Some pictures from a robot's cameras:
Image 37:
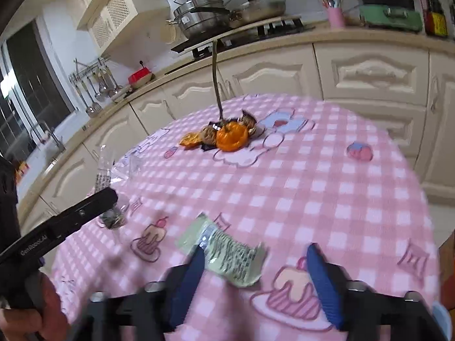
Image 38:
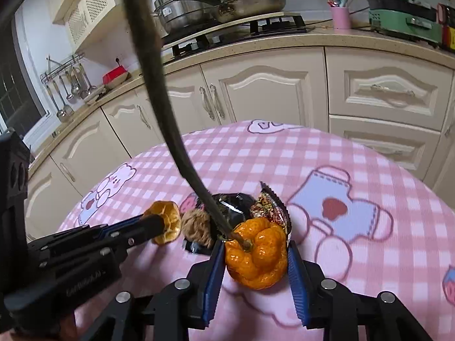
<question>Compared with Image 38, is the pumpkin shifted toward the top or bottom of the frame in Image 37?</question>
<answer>top</answer>
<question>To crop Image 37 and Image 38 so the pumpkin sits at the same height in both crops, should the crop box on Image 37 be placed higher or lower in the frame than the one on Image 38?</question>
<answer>higher</answer>
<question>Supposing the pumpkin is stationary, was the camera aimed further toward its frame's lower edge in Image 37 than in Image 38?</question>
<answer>yes</answer>
